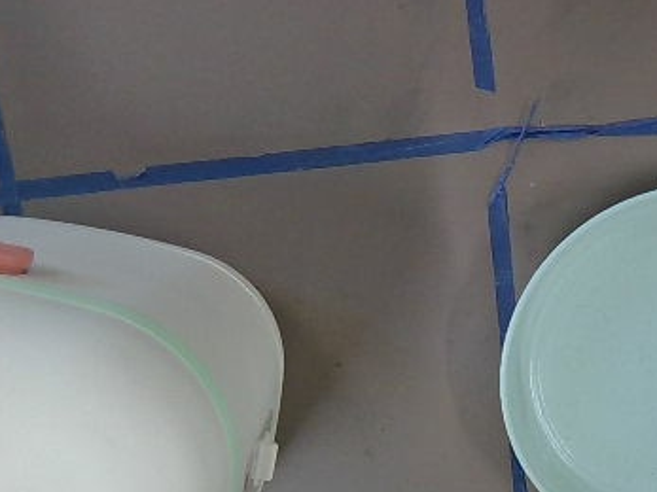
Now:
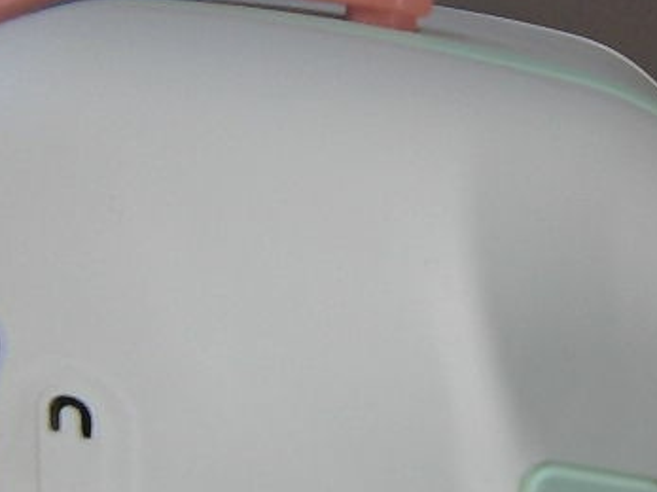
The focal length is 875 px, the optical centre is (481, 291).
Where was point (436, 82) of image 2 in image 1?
[2, 313]
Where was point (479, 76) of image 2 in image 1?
[29, 310]
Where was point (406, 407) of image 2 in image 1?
out of view
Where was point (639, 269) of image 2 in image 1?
[98, 411]
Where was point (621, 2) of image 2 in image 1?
[240, 225]
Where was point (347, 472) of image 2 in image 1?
out of view
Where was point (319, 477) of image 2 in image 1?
out of view
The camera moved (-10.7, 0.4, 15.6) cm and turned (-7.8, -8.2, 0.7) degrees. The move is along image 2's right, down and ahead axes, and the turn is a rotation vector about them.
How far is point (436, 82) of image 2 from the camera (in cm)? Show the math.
Same point in image 1: (2, 313)
Lens distortion: small
Corrected for the turn = (2, 313) rotated by (7.8, 8.2, -0.7) degrees = (152, 200)
Parallax in x = 152 - 436 = -284 px
Pixels from centre = 152 - 481 = -329 px
Depth = (focal length · move right - pixels from centre · move ahead) / parallax = (875 · (-10.7) - (-329) · 15.6) / (-284) = (-9362.5 - (-5132.4)) / (-284) = -4230.1 / (-284) = 14.9 cm
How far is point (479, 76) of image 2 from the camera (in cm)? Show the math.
Same point in image 1: (29, 310)
Lens distortion: small
Corrected for the turn = (29, 310) rotated by (7.8, 8.2, -0.7) degrees = (175, 197)
Parallax in x = 175 - 479 = -304 px
Pixels from centre = 175 - 481 = -306 px
Depth = (focal length · move right - pixels from centre · move ahead) / parallax = (875 · (-10.7) - (-306) · 15.6) / (-304) = (-9362.5 - (-4773.6)) / (-304) = -4588.9 / (-304) = 15.1 cm
